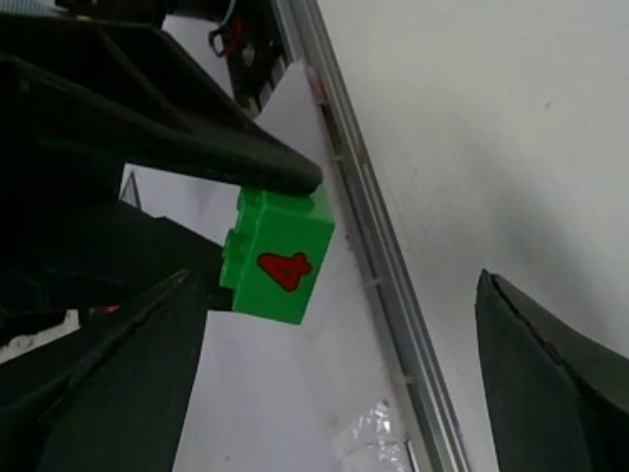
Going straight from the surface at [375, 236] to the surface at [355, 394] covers 10 cm.
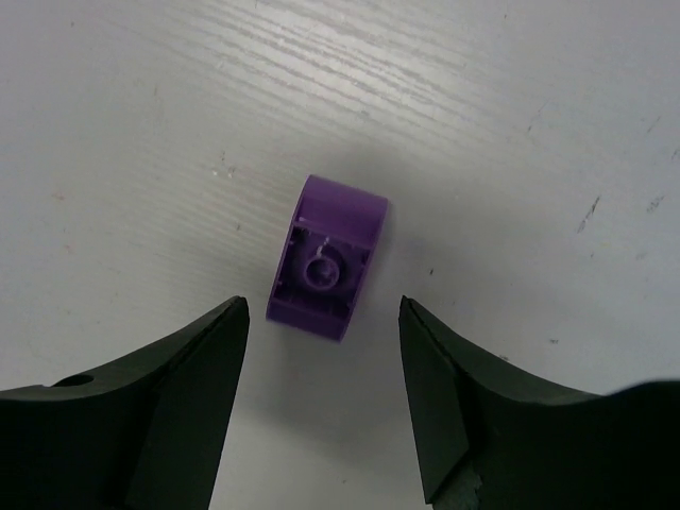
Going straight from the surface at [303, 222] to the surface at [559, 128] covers 10 cm.
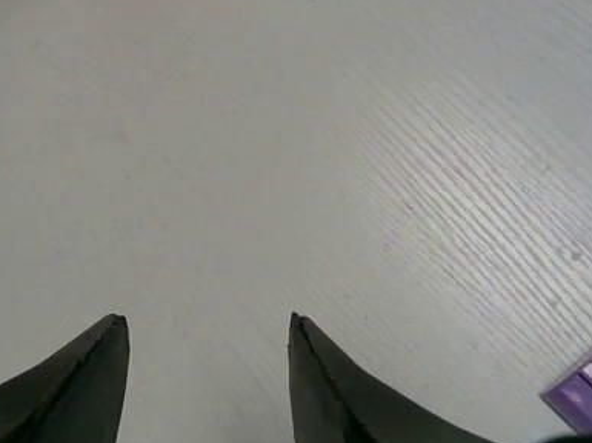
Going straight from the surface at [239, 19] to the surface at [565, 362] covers 24 cm.
